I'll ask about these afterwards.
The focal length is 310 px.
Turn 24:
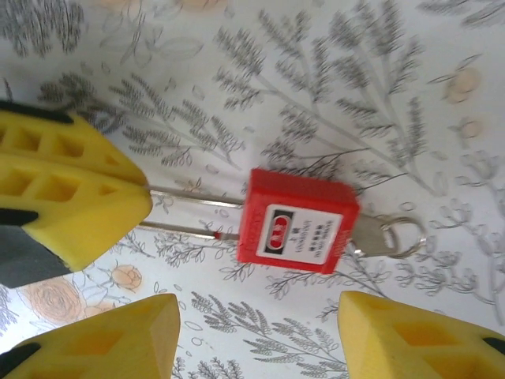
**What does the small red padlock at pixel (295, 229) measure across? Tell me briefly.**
0.046 m wide.

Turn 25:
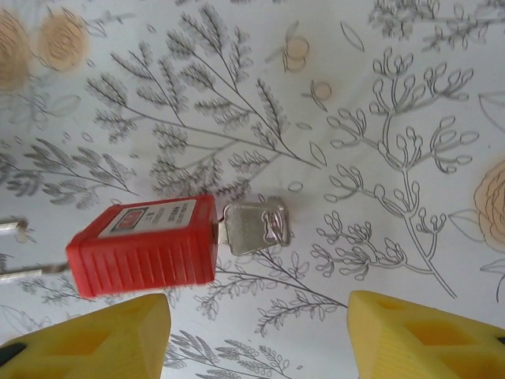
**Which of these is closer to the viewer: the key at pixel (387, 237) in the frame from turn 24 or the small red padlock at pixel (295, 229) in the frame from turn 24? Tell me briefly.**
Should be the small red padlock.

